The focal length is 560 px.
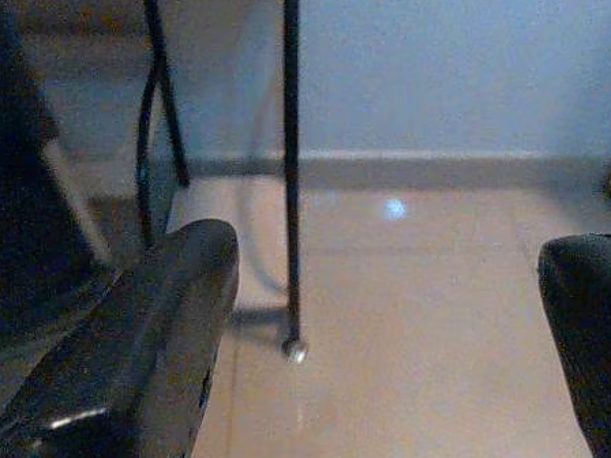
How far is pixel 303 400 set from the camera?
86.4 cm

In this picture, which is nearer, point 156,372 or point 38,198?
point 156,372

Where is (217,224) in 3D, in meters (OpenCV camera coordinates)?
(-0.015, -0.001, 0.099)

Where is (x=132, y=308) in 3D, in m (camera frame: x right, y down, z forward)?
(-0.022, 0.010, 0.072)

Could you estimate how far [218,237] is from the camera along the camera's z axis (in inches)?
3.71

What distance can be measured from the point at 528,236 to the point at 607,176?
244 millimetres

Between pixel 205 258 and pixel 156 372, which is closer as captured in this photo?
pixel 156 372

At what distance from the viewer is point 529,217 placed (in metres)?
1.091

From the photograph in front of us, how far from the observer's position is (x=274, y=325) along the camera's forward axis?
0.947 metres

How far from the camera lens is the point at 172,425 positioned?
72 millimetres

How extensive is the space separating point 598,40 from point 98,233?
0.853 m

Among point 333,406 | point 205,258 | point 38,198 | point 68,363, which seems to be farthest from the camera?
point 333,406

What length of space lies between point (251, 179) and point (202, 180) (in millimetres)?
97

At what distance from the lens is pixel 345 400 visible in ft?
2.822

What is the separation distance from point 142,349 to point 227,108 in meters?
0.960

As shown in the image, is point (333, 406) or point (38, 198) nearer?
point (38, 198)

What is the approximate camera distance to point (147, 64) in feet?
2.754

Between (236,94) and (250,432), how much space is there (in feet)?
1.811

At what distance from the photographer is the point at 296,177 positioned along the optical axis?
0.717 metres

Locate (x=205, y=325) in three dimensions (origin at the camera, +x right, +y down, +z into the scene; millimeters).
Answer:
(-15, 14, 84)

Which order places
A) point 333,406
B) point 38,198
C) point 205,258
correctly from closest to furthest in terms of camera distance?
point 205,258, point 38,198, point 333,406

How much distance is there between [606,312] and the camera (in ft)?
0.246
